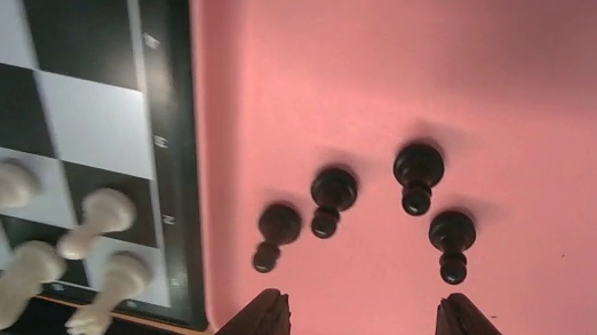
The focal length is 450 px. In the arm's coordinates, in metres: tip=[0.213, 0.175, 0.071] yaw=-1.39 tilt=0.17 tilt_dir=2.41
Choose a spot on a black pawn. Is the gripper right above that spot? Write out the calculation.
Black pawn: pixel (451, 233)
Where the gripper would land: (391, 178)
Gap right in the picture ≈ 0.021 m
Gap up in the picture ≈ -0.019 m
Picture right, in the arm's axes = (cos(yaw), sin(yaw)) = (cos(-1.39), sin(-1.39)) = (0.180, -0.984)
Picture up, in the arm's axes = (-sin(yaw), cos(yaw)) = (0.984, 0.180)
Move = gap right × picture right + gap up × picture up = 0.021 × (0.180, -0.984) + (-0.019) × (0.984, 0.180) = (-0.015, -0.024) m
New position = tip + move = (0.213, 0.175) + (-0.015, -0.024) = (0.198, 0.151) m
Length of the move = √((-0.015)² + (-0.024)²) = 0.028 m
Lined up (within 0.02 m)? 0.028 ≥ 0.02, so no
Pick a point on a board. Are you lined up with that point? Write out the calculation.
Board: pixel (95, 110)
Where the gripper would land: (391, 178)
Gap right in the picture ≈ -0.087 m
Gap up in the picture ≈ 0.022 m
Picture right, in the arm's axes = (cos(yaw), sin(yaw)) = (cos(-1.39), sin(-1.39)) = (0.180, -0.984)
Picture up, in the arm's axes = (-sin(yaw), cos(yaw)) = (0.984, 0.180)
Move = gap right × picture right + gap up × picture up = -0.087 × (0.180, -0.984) + 0.022 × (0.984, 0.180) = (0.006, 0.090) m
New position = tip + move = (0.213, 0.175) + (0.006, 0.090) = (0.219, 0.265) m
Length of the move = √(0.006² + 0.090²) = 0.090 m
Lined up (within 0.02 m)? 0.090 ≥ 0.02, so no
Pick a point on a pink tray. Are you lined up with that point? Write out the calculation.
Pink tray: pixel (535, 28)
Where the gripper would land: (391, 178)
Gap right in the picture ≈ 0.036 m
Gap up in the picture ≈ 0.046 m
Picture right, in the arm's axes = (cos(yaw), sin(yaw)) = (cos(-1.39), sin(-1.39)) = (0.180, -0.984)
Picture up, in the arm's axes = (-sin(yaw), cos(yaw)) = (0.984, 0.180)
Move = gap right × picture right + gap up × picture up = 0.036 × (0.180, -0.984) + 0.046 × (0.984, 0.180) = (0.052, -0.027) m
New position = tip + move = (0.213, 0.175) + (0.052, -0.027) = (0.265, 0.148) m
Length of the move = √(0.052² + (-0.027)²) = 0.059 m
Lined up (within 0.02 m)? 0.059 ≥ 0.02, so no
